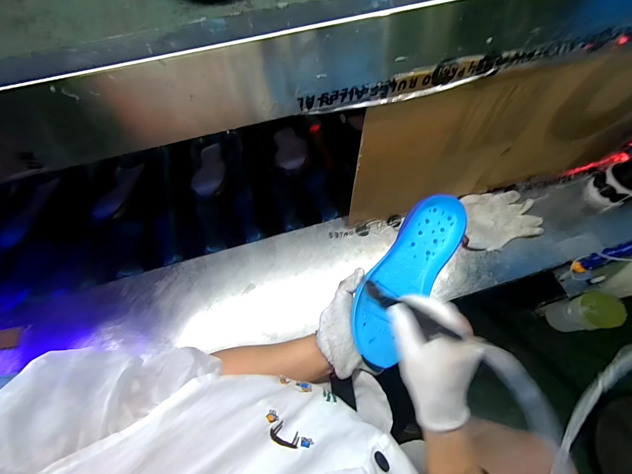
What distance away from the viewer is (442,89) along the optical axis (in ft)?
1.226

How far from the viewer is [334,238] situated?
2.080 ft

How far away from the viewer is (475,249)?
61.6 centimetres

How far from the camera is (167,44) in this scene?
256mm

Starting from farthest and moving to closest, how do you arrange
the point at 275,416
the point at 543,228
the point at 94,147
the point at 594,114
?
the point at 543,228, the point at 594,114, the point at 94,147, the point at 275,416

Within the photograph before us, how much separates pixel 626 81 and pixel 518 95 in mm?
210

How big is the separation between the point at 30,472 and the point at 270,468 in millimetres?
140

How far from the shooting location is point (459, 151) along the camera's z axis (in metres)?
0.500

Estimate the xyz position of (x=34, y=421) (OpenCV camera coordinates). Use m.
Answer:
(-0.158, 0.103, 0.162)

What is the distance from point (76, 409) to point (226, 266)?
0.427 meters

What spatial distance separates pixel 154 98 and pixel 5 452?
0.531m

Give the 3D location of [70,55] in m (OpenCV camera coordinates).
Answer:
(-0.212, -0.157, 0.249)

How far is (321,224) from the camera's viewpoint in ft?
2.122

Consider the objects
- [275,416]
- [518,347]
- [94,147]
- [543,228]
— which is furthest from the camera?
[518,347]

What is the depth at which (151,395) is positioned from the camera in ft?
0.745

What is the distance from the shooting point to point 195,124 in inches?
25.20

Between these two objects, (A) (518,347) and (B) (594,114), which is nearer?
(B) (594,114)

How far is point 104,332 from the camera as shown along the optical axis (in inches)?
20.89

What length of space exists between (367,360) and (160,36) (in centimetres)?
39.9

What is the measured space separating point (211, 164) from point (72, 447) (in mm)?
619

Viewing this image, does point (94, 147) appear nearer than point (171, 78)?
Yes

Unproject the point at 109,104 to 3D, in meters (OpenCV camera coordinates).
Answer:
(-0.315, -0.203, 0.442)

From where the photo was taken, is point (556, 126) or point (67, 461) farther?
point (556, 126)
